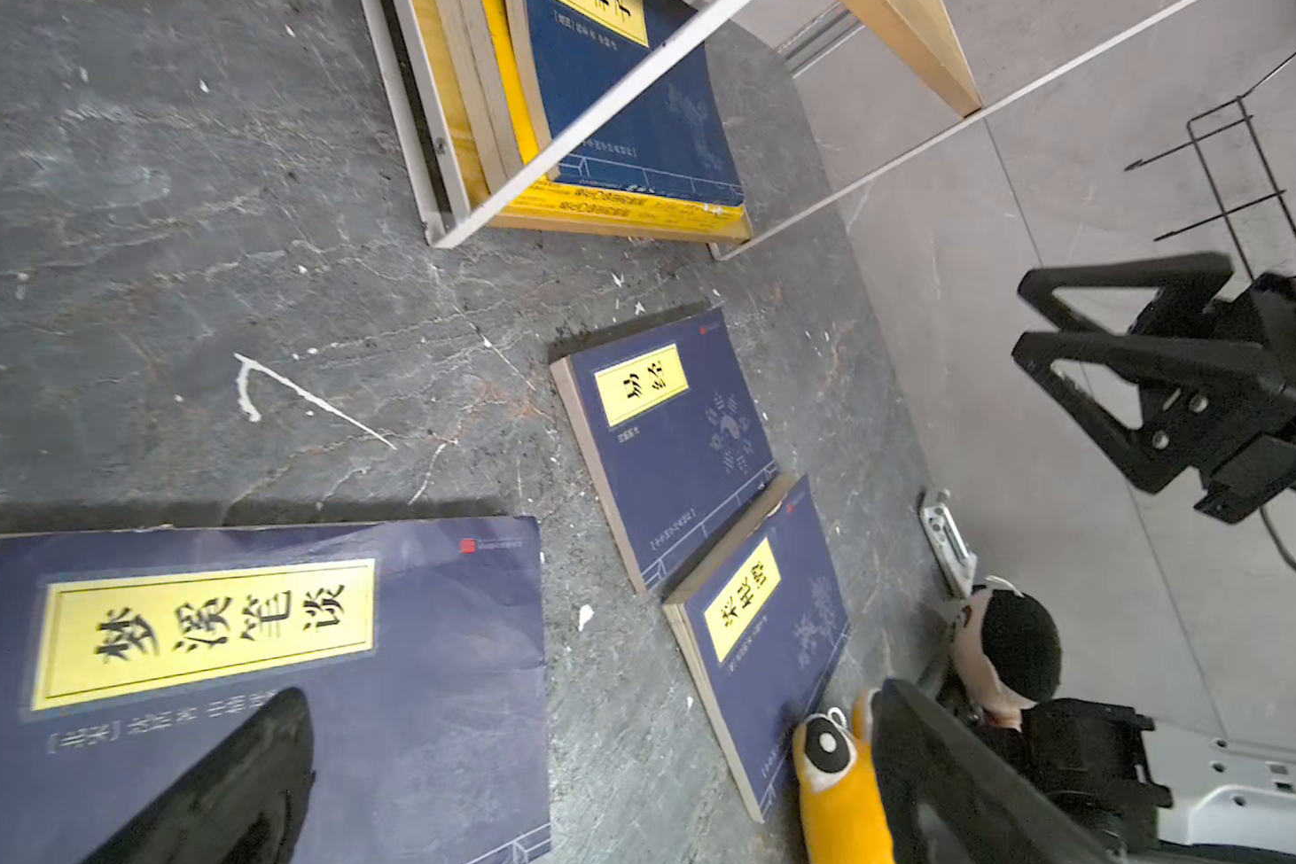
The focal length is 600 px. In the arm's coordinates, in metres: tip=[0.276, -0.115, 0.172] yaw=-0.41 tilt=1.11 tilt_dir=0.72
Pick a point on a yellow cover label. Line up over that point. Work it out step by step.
Yellow cover label: at (146, 632)
Going straight down, the gripper lands at: (276, 725)
Error right in the image ~ -0.046 m
Error up in the image ~ 0.023 m
Image right, in the arm's axes = (cos(yaw), sin(yaw)) = (cos(-0.41), sin(-0.41)) = (0.917, -0.399)
Image up, in the arm's axes = (-sin(yaw), cos(yaw)) = (0.399, 0.917)
Move = error right * image right + error up * image up = -0.046 * (0.917, -0.399) + 0.023 * (0.399, 0.917) = (-0.033, 0.039) m
Target = tip + move = (0.276, -0.115) + (-0.033, 0.039) = (0.243, -0.076) m
Length of the move = sqrt((-0.033)**2 + 0.039**2) = 0.051 m
Lined up already (within 0.02 m)? 0.051 >= 0.02, so no
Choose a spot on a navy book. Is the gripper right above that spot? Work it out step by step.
Navy book: at (754, 610)
Going straight down, the gripper lands at: (276, 725)
Error right in the image ~ 0.277 m
Error up in the image ~ 0.058 m
Image right, in the arm's axes = (cos(yaw), sin(yaw)) = (cos(-0.41), sin(-0.41)) = (0.917, -0.399)
Image up, in the arm's axes = (-sin(yaw), cos(yaw)) = (0.399, 0.917)
Move = error right * image right + error up * image up = 0.277 * (0.917, -0.399) + 0.058 * (0.399, 0.917) = (0.277, -0.057) m
Target = tip + move = (0.276, -0.115) + (0.277, -0.057) = (0.553, -0.172) m
Length of the move = sqrt(0.277**2 + (-0.057)**2) = 0.283 m
Lined up (within 0.02 m)? 0.283 >= 0.02, so no
